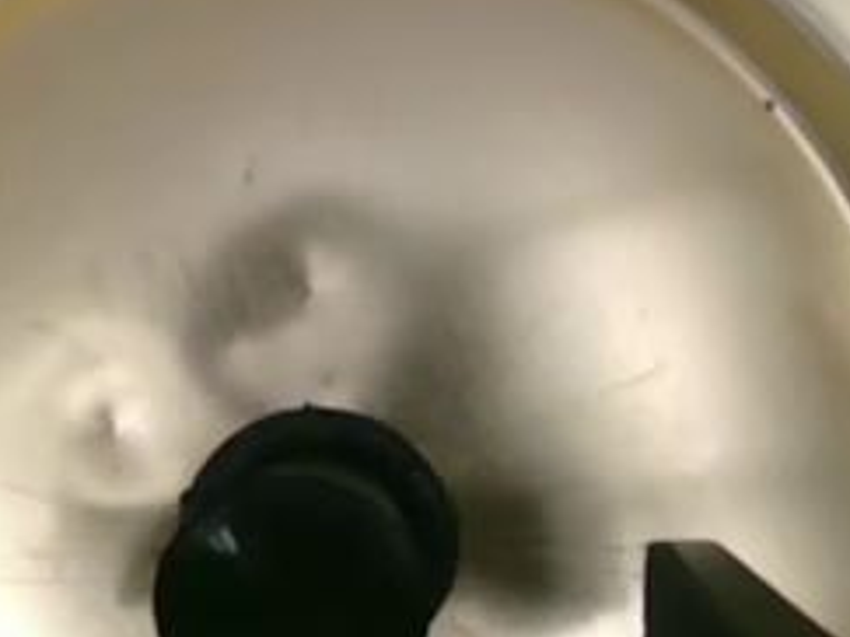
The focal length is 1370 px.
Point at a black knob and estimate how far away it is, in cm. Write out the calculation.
Position in the image: (313, 568)
Edge pixels: (180, 523), (429, 626)
Size in pixels = sqrt((429 - 180)^2 + (626 - 523)^2) = 269 px
Real size: about 2.4 cm
Depth = focal length * real size / size in pixels = 1370 * 2.4 / 269 = 12.2 cm
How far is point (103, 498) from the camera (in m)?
0.15
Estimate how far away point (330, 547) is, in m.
0.12
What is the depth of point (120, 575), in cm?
14.5
